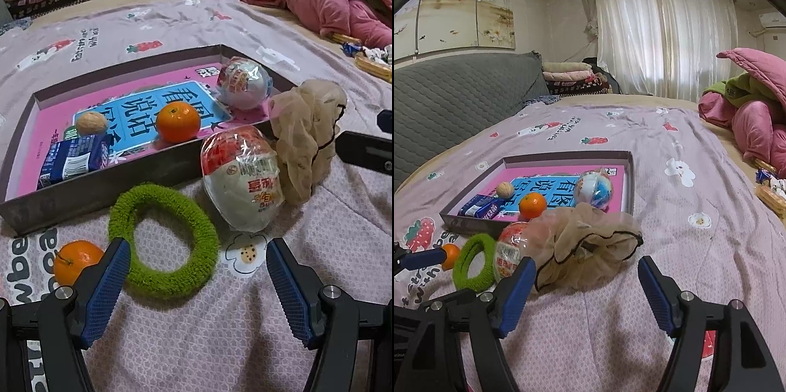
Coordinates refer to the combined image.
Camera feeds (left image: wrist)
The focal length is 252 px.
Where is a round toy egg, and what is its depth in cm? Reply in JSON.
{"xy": [243, 83], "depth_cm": 22.3}
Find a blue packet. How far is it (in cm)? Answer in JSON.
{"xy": [75, 158], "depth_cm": 18.4}
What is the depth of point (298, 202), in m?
0.162
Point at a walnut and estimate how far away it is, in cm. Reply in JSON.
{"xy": [90, 122], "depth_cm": 22.2}
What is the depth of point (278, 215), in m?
0.178
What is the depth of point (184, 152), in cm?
18.2
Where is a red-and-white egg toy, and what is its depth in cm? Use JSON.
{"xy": [242, 178], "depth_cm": 14.8}
